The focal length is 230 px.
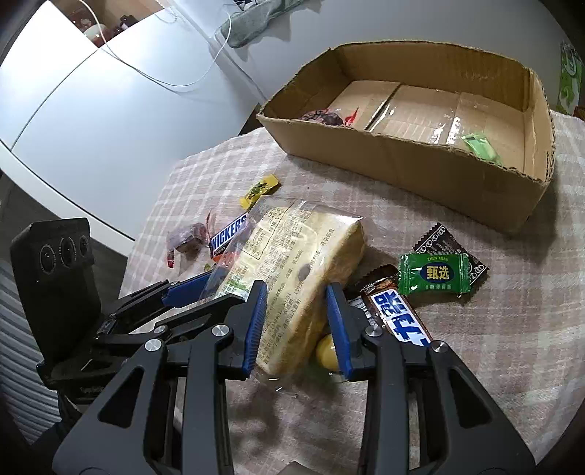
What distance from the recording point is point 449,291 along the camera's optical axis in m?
0.105

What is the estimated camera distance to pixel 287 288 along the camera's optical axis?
0.409 ft

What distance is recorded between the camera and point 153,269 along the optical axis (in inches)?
11.95

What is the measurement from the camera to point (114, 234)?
14.39 inches

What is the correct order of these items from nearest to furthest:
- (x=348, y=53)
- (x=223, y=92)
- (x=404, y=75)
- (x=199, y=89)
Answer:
(x=404, y=75) → (x=348, y=53) → (x=199, y=89) → (x=223, y=92)

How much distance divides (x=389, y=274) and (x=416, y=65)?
0.237m

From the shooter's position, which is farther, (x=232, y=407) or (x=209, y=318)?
(x=232, y=407)

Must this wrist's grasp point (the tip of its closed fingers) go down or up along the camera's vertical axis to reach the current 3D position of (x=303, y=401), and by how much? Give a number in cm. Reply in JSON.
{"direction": "down", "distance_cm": 8.2}

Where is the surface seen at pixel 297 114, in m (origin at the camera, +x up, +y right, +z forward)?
(0.137, 0.005, 0.241)

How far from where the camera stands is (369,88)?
0.236 m

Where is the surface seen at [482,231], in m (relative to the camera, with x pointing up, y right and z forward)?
(-0.001, 0.131, 0.116)

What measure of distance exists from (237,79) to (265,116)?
59.0cm

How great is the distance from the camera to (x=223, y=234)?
214 millimetres

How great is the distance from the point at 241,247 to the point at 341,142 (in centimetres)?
10.7

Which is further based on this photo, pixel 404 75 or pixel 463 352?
pixel 404 75

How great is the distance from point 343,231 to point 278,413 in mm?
139

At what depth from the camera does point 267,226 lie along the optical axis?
0.154m

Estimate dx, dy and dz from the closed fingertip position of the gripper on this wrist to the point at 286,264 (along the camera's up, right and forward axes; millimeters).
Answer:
(17, -5, 2)

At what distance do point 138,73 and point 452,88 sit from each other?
24.81 inches

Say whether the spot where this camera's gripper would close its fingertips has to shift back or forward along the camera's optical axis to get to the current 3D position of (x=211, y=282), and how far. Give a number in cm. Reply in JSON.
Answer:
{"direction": "forward", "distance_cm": 3.1}

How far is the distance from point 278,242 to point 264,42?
67.8 cm

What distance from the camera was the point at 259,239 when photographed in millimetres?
153

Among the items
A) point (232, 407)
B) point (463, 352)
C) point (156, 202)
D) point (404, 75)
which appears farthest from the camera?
point (156, 202)

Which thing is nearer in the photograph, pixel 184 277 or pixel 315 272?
pixel 315 272

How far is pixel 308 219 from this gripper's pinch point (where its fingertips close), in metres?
0.045

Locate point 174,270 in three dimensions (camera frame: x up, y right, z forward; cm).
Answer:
(-5.3, -15.8, 26.8)

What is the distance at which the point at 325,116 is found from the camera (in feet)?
0.628
